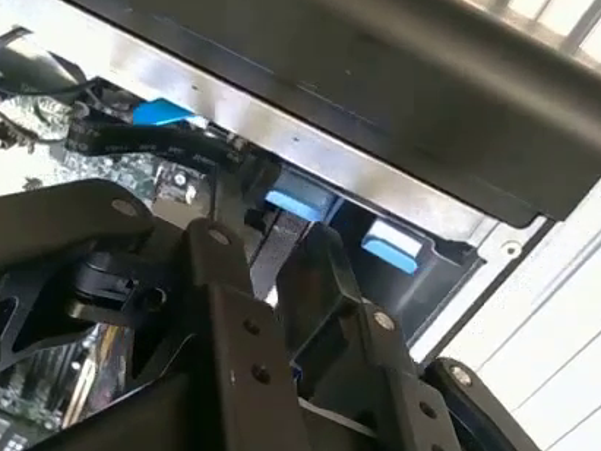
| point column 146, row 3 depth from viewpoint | 13.5 centimetres |
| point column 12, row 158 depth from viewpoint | 33.5 centimetres |
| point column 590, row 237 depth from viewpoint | 34.0 centimetres |
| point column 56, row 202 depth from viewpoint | 9.8 centimetres |
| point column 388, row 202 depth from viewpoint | 15.2 centimetres |
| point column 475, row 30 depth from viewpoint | 13.7 centimetres |
